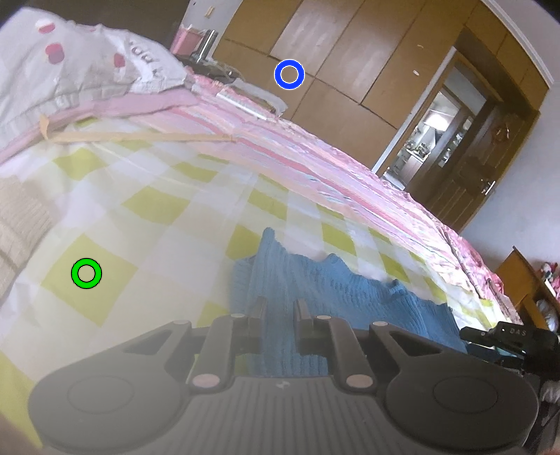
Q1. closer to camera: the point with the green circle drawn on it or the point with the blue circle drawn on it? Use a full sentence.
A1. Between the point with the blue circle drawn on it and the point with the green circle drawn on it, the nearer to the camera turns out to be the point with the green circle drawn on it.

